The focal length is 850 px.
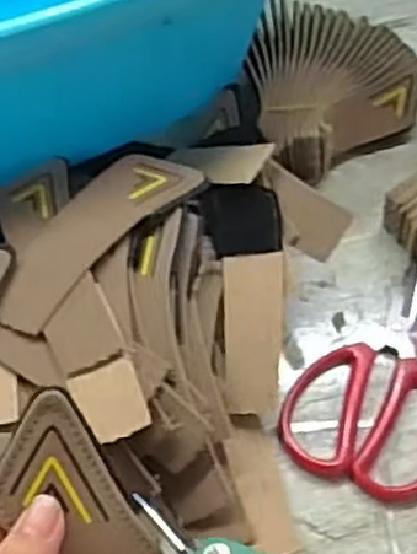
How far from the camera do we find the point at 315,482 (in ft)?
1.617

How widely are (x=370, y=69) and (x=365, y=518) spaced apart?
0.353 meters

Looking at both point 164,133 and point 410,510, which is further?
point 164,133

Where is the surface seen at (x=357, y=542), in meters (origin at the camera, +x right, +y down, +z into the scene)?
(0.084, 0.150, 0.470)

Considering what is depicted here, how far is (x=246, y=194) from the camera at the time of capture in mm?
556

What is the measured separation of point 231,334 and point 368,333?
0.322 ft

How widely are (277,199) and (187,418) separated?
16.4 cm

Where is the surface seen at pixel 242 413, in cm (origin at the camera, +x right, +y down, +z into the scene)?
(2.0, 8.1, 50.3)

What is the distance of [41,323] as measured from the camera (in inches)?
18.51

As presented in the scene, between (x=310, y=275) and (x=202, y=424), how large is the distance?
0.558ft

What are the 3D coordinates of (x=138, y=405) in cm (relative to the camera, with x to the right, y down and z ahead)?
(-3.6, 6.7, 43.7)

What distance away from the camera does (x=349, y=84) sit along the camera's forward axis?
659mm

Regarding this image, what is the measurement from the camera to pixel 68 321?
1.547 ft

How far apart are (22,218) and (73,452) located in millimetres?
234

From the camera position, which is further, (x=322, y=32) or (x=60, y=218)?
(x=322, y=32)

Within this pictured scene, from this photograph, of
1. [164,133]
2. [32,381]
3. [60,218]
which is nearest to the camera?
[32,381]

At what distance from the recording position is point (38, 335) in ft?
1.531

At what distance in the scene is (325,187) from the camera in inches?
25.82

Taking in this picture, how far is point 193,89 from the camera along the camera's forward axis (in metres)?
0.634

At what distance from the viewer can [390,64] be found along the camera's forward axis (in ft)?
2.199

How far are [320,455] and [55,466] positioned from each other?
0.231 m

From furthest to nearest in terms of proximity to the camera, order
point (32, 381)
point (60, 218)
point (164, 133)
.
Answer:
point (164, 133) > point (60, 218) > point (32, 381)
